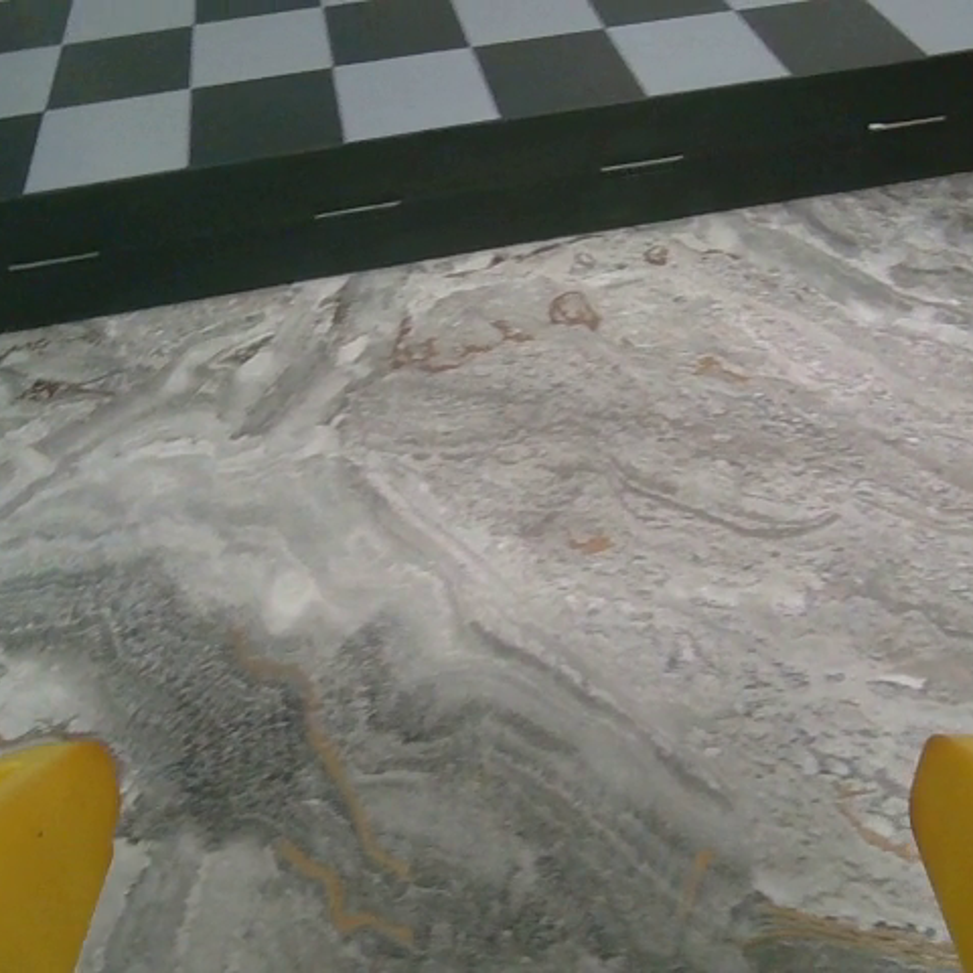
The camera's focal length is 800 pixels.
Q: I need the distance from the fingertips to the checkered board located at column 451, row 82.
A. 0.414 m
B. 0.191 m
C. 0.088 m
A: B.
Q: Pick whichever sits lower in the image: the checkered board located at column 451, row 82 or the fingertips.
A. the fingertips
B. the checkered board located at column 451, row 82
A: A.
